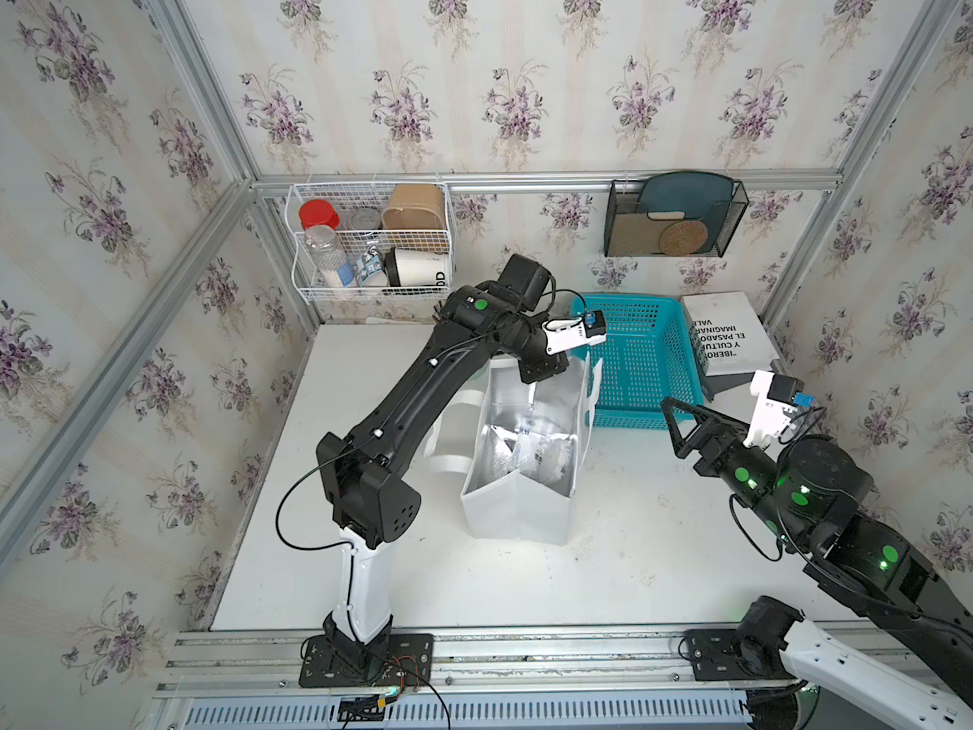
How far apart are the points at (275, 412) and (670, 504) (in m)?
0.887
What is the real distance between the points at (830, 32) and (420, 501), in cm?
99.1
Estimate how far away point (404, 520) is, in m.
0.537
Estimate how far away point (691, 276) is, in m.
1.190
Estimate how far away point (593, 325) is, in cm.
68.0
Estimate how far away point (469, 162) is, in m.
0.967
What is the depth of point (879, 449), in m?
0.911
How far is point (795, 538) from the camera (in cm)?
49.2
